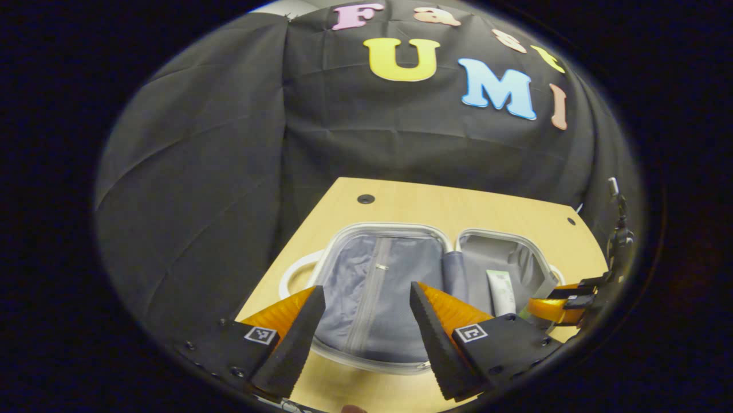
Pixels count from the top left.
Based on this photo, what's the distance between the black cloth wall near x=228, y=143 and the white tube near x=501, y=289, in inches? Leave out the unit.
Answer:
39.8
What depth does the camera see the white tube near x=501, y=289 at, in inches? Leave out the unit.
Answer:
9.2
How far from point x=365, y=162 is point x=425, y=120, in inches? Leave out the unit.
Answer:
15.2
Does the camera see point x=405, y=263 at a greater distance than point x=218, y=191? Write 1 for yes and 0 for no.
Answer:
0
